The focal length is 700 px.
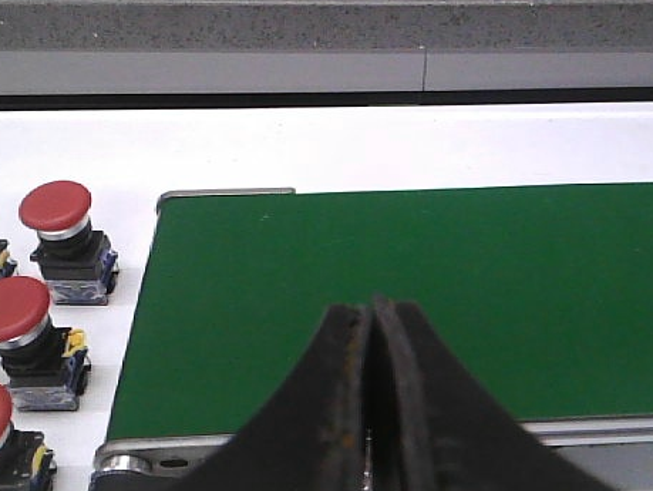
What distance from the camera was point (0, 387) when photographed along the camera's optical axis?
1.065ft

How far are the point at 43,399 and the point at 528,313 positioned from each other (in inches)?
10.10

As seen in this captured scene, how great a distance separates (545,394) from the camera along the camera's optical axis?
12.38 inches

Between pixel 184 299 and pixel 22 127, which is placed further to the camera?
pixel 22 127

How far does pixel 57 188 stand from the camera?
0.406 m

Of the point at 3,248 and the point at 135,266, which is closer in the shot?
the point at 3,248

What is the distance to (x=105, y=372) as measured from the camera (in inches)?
16.24

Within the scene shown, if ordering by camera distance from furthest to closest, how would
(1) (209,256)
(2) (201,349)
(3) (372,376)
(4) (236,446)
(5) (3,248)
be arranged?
(5) (3,248)
(1) (209,256)
(2) (201,349)
(3) (372,376)
(4) (236,446)

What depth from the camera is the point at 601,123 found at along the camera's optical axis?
55.7 cm

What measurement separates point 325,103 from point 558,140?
0.643 feet

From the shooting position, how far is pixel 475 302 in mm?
351

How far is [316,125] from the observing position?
1.853ft

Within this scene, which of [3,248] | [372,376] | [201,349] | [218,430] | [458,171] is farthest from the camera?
[458,171]

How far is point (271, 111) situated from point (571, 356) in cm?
34.0

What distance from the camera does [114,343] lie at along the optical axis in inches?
16.73

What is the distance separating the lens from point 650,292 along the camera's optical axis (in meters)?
0.351

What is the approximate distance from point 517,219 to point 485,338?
85 millimetres

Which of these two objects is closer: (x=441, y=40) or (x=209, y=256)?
(x=209, y=256)

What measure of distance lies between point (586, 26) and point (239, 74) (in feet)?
0.912

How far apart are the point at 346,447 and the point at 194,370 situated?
266mm

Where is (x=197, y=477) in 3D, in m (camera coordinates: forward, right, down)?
(0.068, -0.012, 0.021)

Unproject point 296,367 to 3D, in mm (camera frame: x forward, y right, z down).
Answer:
(94, -4, 16)

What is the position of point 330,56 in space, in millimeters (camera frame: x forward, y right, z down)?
(550, 3, -152)
